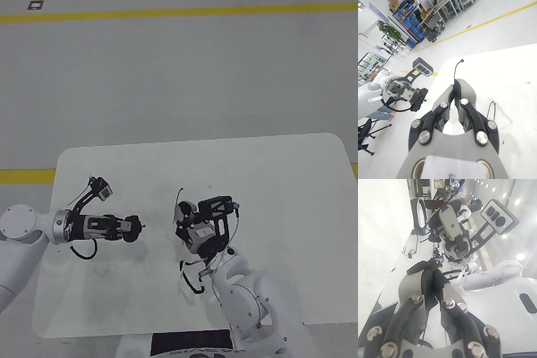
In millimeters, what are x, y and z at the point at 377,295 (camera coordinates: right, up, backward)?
(-229, -88, -345)

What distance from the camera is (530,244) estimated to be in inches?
182.45

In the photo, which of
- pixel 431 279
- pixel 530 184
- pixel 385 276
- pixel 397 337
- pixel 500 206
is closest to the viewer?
pixel 397 337

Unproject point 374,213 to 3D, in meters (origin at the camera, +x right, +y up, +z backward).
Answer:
(-0.225, 0.167, -0.334)

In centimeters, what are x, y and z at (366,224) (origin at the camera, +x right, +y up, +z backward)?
(-22.5, 12.1, -29.9)

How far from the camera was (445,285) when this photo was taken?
0.358 ft

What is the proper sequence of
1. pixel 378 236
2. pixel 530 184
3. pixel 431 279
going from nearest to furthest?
pixel 431 279
pixel 378 236
pixel 530 184

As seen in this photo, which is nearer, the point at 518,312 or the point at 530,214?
the point at 518,312

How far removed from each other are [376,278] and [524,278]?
0.525 metres

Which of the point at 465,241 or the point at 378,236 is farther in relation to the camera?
the point at 378,236

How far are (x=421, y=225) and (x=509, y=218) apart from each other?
240.5 cm

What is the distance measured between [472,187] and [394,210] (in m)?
7.141

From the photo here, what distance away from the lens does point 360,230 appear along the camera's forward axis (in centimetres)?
27.7

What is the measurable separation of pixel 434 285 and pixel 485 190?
747.6cm

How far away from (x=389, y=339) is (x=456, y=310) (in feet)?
0.150

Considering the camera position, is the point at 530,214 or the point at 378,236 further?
the point at 530,214

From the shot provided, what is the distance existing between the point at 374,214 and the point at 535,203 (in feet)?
18.242

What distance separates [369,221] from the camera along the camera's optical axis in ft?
1.023

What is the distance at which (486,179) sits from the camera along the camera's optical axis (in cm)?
608.0

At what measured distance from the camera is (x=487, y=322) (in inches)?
14.88

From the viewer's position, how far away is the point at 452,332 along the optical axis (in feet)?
0.270

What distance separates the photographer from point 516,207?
5.111 m

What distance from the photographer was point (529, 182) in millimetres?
4575
